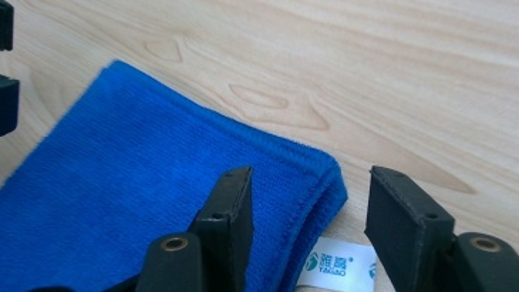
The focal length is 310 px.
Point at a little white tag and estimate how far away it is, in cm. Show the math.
Position in the image: (339, 269)
Endpoints: (308, 261), (374, 271)
Size in pixels = sqrt((374 - 308)**2 + (271 - 261)**2) = 67 px
Actual size ~ 2.7 cm
Depth = focal length * actual size / size in pixels = 310 * 2.7 / 67 = 12.5 cm
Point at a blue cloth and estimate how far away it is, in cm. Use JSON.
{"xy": [108, 188], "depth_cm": 14.8}
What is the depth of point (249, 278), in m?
0.13
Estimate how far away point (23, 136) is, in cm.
17.4
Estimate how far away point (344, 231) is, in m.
0.14
